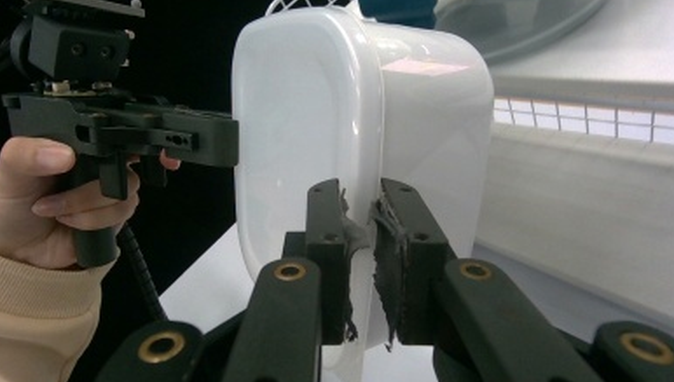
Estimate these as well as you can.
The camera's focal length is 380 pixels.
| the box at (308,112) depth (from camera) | 150 mm |
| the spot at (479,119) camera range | 154 mm |
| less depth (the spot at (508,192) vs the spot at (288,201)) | The spot at (288,201) |
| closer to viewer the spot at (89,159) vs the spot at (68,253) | The spot at (89,159) |
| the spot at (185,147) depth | 188 mm |
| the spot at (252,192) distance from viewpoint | 201 mm |
